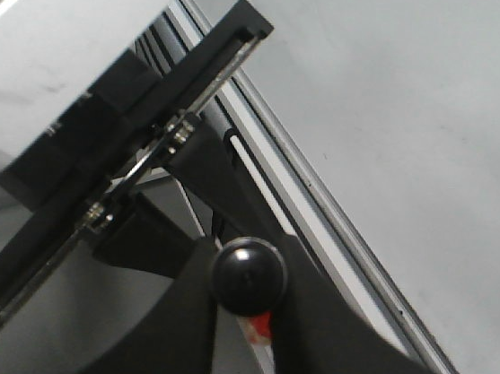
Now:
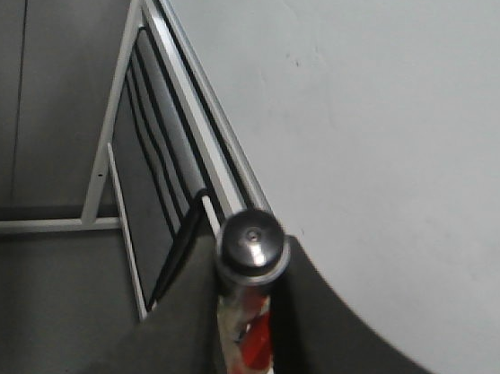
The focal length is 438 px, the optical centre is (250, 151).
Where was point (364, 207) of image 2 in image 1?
[379, 123]
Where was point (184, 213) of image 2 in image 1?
hidden
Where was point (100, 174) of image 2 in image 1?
hidden
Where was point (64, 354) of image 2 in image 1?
[157, 298]
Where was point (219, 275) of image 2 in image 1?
on the gripper
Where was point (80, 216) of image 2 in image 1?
hidden
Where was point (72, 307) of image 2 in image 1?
hidden
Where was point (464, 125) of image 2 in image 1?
[466, 10]
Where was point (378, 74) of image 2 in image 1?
out of view
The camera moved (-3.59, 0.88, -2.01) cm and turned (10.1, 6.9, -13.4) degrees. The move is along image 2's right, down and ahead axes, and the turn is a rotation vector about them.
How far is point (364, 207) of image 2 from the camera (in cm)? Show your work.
In image 1: (379, 123)
Lens distortion: small
Without the rotation = (379, 123) rotated by (-10.1, -6.9, 13.4) degrees = (319, 224)
Parallax in x = 319 − 364 = -45 px
Pixels from centre = 319 − 250 = 69 px
Depth = (focal length × move right − pixels from centre × move ahead) / parallax = (438 × (-3.59) − 69 × (-2.01)) / (-45) = (-1572.42 − (-138.69)) / (-45) = -1433.73 / (-45) = 31.9 cm
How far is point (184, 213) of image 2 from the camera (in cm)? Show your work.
In image 1: hidden, so can't triangulate
Estimated depth ≈ 58.3 cm
